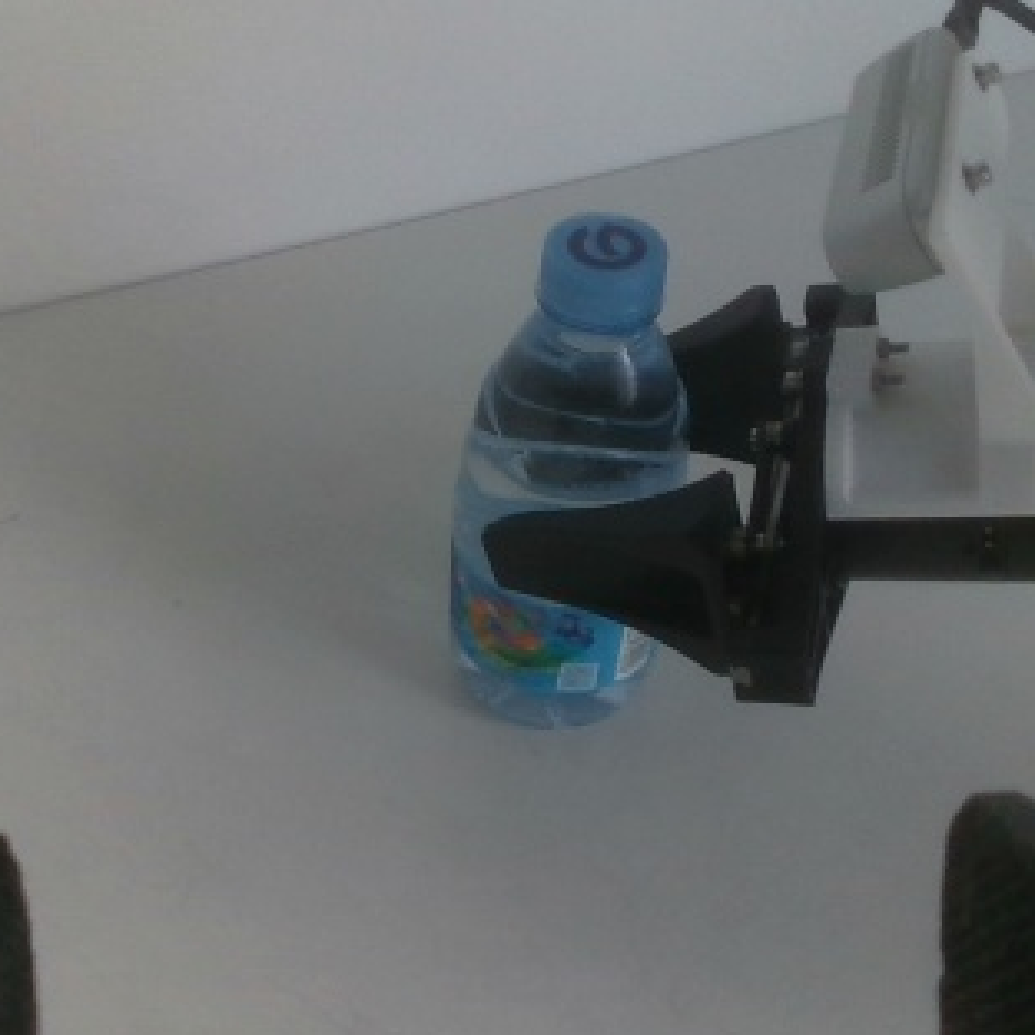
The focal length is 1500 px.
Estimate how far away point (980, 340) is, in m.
0.317
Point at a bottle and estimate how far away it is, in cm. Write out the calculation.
Location: (575, 436)
Edge pixels: (467, 451), (669, 488)
Apparent size = √((669 − 467)² + (488 − 451)²) = 205 px
Physical size ≈ 5.3 cm
Distance from the camera = focal length × physical size ÷ apparent size = 1500 × 5.3 ÷ 205 = 38.8 cm
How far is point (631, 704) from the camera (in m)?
0.469
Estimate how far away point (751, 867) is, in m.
0.429
